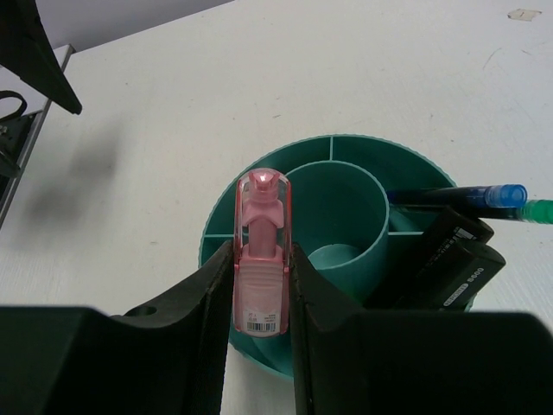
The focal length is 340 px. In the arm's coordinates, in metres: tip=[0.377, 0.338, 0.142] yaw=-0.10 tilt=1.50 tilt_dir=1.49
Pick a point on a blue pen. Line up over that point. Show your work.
Blue pen: at (505, 194)
Where the gripper would land: (262, 250)
Offset right in the image ≈ 0.101 m
Offset up in the image ≈ 0.011 m
Image right, in the arm's axes = (cos(yaw), sin(yaw)) = (cos(-0.10), sin(-0.10)) = (0.995, -0.100)
Image up, in the arm's axes = (-sin(yaw), cos(yaw)) = (0.100, 0.995)
Move = offset right × image right + offset up × image up = 0.101 × (0.995, -0.100) + 0.011 × (0.100, 0.995) = (0.102, 0.001) m
Goal = tip + move = (0.377, 0.338) + (0.102, 0.001) = (0.479, 0.339) m
Length of the move = √(0.102² + 0.001²) = 0.102 m
Lined up to begin with (within 0.02 m)? 0.102 ≥ 0.02, so no
